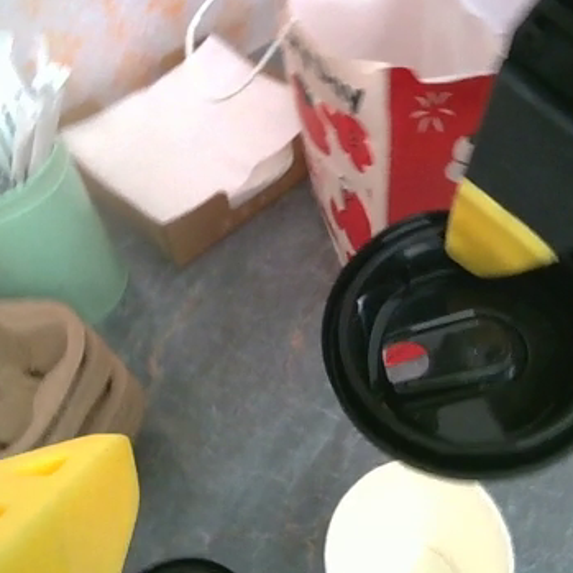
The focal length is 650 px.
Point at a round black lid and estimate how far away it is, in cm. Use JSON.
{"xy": [475, 347], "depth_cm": 20.1}
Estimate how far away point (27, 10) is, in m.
0.60
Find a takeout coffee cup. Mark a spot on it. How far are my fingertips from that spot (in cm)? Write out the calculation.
Where the fingertips would meet: at (358, 463), depth ≈ 9.4 cm
Takeout coffee cup: at (419, 565), depth ≈ 39.1 cm
Forward = object depth − fingertip depth = 39.1 − 9.4 = 29.7 cm
Right of the fingertips ≈ 4.1 cm
Down from the fingertips ≈ 17.3 cm
Total distance = √(forward² + right² + down²) = √(29.7² + 4.1² + 17.3²) = 34.6 cm
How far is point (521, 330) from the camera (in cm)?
20.2
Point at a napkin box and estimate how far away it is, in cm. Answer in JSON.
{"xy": [186, 150], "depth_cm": 61.4}
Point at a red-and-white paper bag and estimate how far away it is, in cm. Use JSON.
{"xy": [391, 76], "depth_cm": 31.3}
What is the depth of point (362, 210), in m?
0.40
